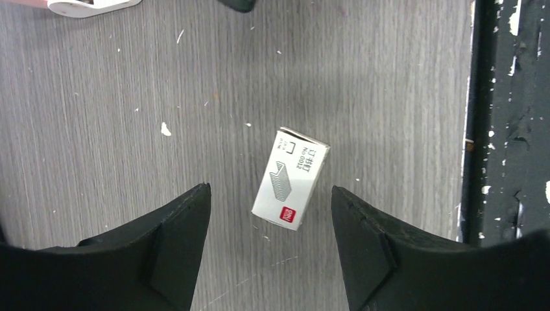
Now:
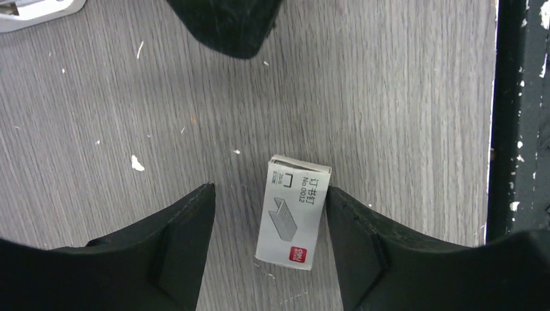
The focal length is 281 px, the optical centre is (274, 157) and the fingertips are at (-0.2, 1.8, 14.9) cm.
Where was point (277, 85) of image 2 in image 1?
[286, 70]
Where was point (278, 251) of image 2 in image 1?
[271, 209]
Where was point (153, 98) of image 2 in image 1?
[185, 76]
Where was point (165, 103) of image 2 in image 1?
[194, 81]
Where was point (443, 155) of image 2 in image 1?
[423, 139]
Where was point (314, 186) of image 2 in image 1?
[311, 156]
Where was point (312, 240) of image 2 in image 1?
[303, 202]
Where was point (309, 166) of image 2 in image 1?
[309, 139]
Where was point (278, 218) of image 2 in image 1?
[276, 179]
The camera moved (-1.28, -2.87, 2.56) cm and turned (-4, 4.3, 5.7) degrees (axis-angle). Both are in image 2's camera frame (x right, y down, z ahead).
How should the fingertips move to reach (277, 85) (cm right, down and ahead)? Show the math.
Same point in image 1: (286, 70)
Lens distortion: small
With the camera's turn undone = (286, 70) rotated by (4, -4.3, -5.7) degrees = (255, 48)
Parallax in y = 48 - 85 = -37 px
Pixels from centre = 48 - 157 = -109 px
Depth = (focal length × move down - pixels from centre × move ahead) / parallax = (281 × (-2.87) - (-109) × 2.56) / (-37) = (-806.47 - (-279.04)) / (-37) = -527.43 / (-37) = 14.3 cm
Right of the camera = (x - centre x) × depth / focal length = (277 - 274) × 14.3 / 281 = 0.2 cm
Down from the camera = (y - centre y) × depth / focal length = (85 - 157) × 14.3 / 281 = -3.7 cm
From the fingertips = (right, down, depth) - fingertips = (0.2, -3.7, 14.3) - (-0.2, 1.8, 14.9) = (0.4, -5.5, -0.6) cm
If I closed now, would that point be between the fingertips? no
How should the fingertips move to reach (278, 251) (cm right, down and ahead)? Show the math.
Same point in image 1: (271, 209)
Lens distortion: small
With the camera's turn undone = (271, 209) rotated by (4, -4.3, -5.7) degrees = (254, 190)
Parallax in y = 190 - 251 = -61 px
Pixels from centre = 190 - 157 = 33 px
Depth = (focal length × move down - pixels from centre × move ahead) / parallax = (281 × (-2.87) - 33 × 2.56) / (-61) = (-806.47 - 84.48) / (-61) = -890.95 / (-61) = 14.6 cm
Right of the camera = (x - centre x) × depth / focal length = (278 - 274) × 14.6 / 281 = 0.2 cm
Down from the camera = (y - centre y) × depth / focal length = (251 - 157) × 14.6 / 281 = 4.9 cm
From the fingertips = (right, down, depth) - fingertips = (0.2, 4.9, 14.6) - (-0.2, 1.8, 14.9) = (0.4, 3.1, -0.3) cm
If I closed now, would that point be between the fingertips? maybe
